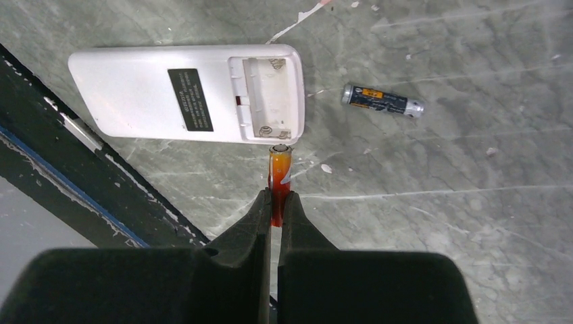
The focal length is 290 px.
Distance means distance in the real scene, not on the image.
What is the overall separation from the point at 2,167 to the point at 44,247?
0.391ft

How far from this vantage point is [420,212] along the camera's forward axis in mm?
199

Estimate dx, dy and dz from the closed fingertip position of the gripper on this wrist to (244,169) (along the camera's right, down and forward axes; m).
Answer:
(-0.027, -0.012, 0.056)

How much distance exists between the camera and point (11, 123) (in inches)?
8.64

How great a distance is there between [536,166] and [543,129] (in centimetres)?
2.4

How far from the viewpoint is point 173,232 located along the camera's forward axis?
265mm

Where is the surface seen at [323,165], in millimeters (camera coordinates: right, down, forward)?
(21, 3, 191)

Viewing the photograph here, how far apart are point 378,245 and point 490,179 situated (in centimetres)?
9.1

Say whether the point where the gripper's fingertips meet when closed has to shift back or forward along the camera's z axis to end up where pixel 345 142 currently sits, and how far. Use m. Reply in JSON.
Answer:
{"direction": "forward", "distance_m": 0.029}

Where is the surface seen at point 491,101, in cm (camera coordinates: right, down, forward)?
(10.2, -3.0, 14.8)

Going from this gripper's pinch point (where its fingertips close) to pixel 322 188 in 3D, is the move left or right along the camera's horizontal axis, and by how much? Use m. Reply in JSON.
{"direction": "right", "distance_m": 0.027}

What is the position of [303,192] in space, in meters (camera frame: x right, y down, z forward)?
(0.008, 0.023, 0.208)

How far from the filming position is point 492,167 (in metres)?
0.17

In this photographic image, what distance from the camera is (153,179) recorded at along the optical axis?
0.753 feet

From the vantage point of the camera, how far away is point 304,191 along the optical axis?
20.7 centimetres

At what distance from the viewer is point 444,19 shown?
0.431 ft

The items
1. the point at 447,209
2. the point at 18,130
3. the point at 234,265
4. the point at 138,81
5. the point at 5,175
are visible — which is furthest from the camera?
the point at 5,175

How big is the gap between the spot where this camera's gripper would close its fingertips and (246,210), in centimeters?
8.9

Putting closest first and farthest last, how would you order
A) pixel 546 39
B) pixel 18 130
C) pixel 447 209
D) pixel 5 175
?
1. pixel 546 39
2. pixel 447 209
3. pixel 18 130
4. pixel 5 175

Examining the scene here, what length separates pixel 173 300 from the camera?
0.098 ft

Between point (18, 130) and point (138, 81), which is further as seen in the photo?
point (18, 130)

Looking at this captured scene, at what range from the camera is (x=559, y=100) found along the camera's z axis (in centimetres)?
14.2

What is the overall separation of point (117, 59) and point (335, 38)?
115mm

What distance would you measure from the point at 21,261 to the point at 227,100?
1.255ft

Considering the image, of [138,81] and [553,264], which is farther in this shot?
[553,264]

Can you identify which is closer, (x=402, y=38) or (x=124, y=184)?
(x=402, y=38)

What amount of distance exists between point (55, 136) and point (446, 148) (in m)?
0.27
